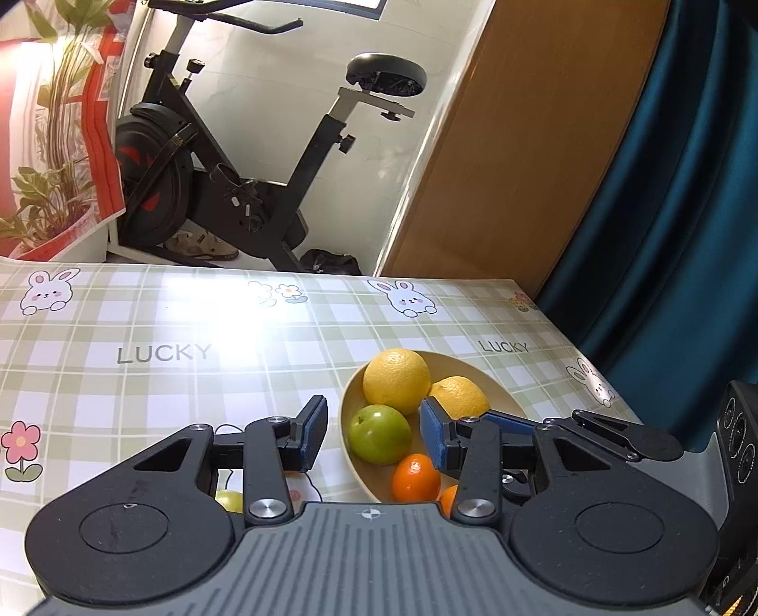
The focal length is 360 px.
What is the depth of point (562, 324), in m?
0.647
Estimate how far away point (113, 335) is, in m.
0.268
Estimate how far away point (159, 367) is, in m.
0.265
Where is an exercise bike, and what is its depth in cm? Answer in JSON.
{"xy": [254, 214], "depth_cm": 96.8}
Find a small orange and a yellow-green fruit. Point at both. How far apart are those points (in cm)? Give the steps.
Small orange: at (414, 477), depth ~ 22.5 cm
Yellow-green fruit: at (396, 379), depth ~ 27.6 cm
Gap in the image plane ~ 6.2 cm
Depth gap = 27.6 - 22.5 = 5.1 cm
Total distance = sqrt(gap in the image plane**2 + depth gap**2) = sqrt(6.2**2 + 5.1**2) = 8.0 cm
